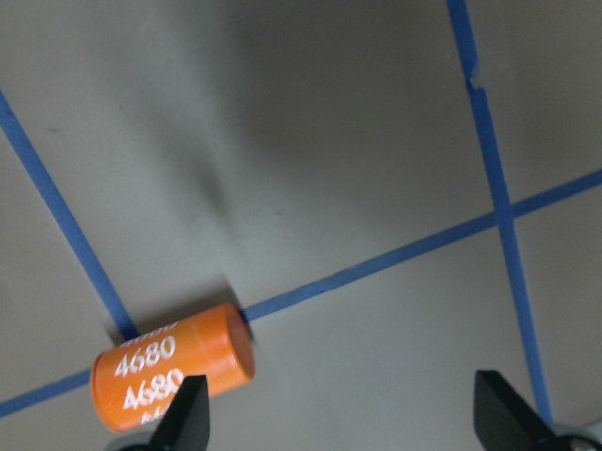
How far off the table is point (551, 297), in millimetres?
around 0 mm

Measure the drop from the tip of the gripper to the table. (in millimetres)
around 113 mm

